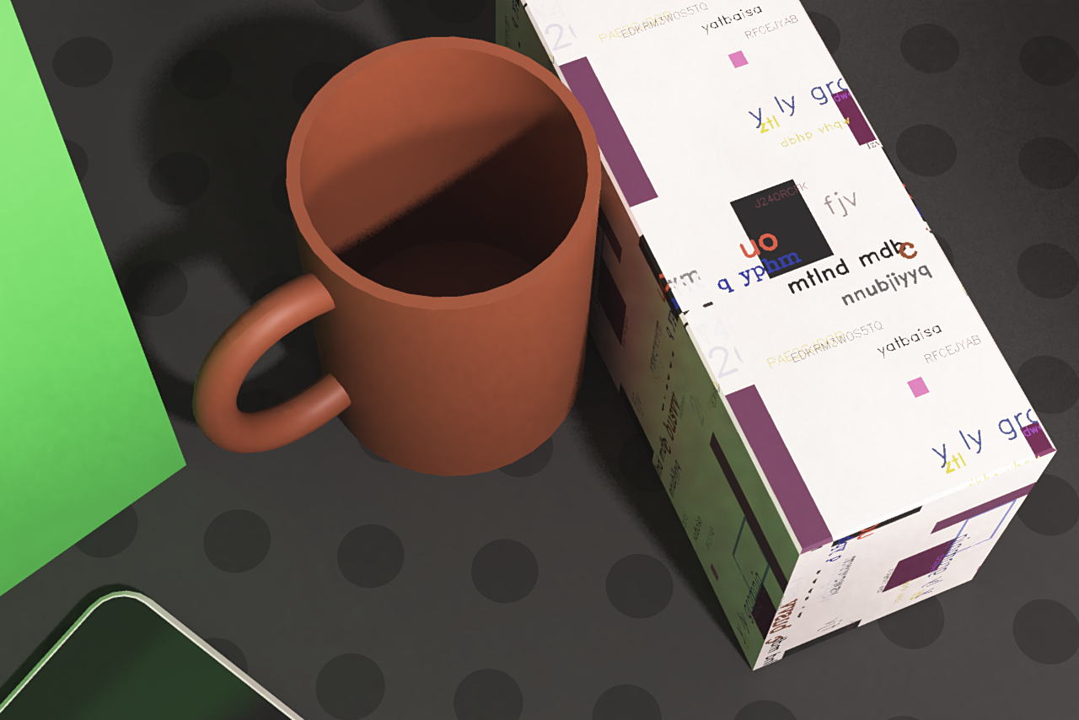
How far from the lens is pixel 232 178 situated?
54.9 cm

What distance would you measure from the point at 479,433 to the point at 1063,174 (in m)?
0.186

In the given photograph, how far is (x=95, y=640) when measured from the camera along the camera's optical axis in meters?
0.484

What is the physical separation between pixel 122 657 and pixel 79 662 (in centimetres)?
1.0

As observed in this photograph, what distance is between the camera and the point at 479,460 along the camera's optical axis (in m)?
0.506

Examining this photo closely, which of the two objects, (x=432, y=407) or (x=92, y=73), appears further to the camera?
(x=92, y=73)

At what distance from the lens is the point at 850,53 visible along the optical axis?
22.43 inches

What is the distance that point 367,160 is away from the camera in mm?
486

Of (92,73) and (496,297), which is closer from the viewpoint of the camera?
(496,297)

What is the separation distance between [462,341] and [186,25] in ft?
0.585

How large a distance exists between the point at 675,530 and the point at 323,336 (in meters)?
0.104

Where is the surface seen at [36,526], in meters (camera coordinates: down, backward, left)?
(0.040, -0.482, 0.121)

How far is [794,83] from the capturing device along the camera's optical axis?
1.517 ft

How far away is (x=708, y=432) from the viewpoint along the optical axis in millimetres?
450

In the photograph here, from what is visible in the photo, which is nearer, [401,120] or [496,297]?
[496,297]

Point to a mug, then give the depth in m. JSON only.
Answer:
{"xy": [429, 218], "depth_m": 0.525}

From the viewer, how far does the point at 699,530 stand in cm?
49.3

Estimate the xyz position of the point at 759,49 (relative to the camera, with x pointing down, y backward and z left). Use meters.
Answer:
(-0.072, -0.466, -0.051)
